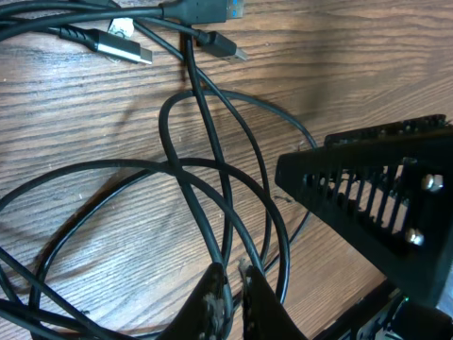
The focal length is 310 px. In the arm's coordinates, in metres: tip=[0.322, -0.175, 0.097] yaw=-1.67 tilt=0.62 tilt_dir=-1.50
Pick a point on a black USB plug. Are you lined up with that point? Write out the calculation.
Black USB plug: at (118, 47)
Going straight down, the gripper lands at: (130, 174)
Gap right in the picture ≈ -0.001 m
Gap up in the picture ≈ 0.069 m
Picture right, in the arm's axes = (cos(yaw), sin(yaw)) = (cos(-1.67), sin(-1.67)) = (-0.099, -0.995)
Picture up, in the arm's axes = (-sin(yaw), cos(yaw)) = (0.995, -0.099)
Move = gap right × picture right + gap up × picture up = -0.001 × (-0.099, -0.995) + 0.069 × (0.995, -0.099) = (0.069, -0.006) m
Goal = tip + move = (0.322, -0.175) + (0.069, -0.006) = (0.391, -0.181) m
Distance to move = √(0.069² + (-0.006)²) = 0.069 m
Lined up (within 0.02 m)? 0.069 ≥ 0.02, so no
